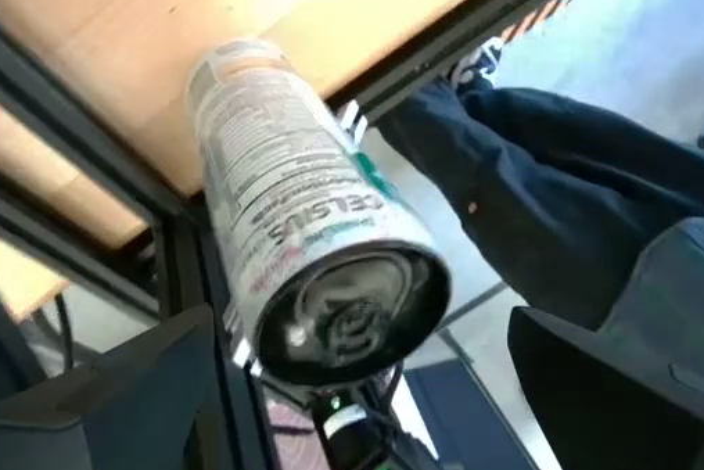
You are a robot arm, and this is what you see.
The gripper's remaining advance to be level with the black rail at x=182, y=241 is 12.9 cm.
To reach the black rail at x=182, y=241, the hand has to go left.
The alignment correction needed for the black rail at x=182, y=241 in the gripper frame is 8.3 cm left and 2.4 cm down.
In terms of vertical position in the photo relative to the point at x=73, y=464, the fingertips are further up.
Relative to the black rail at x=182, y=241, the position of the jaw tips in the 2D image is lower.
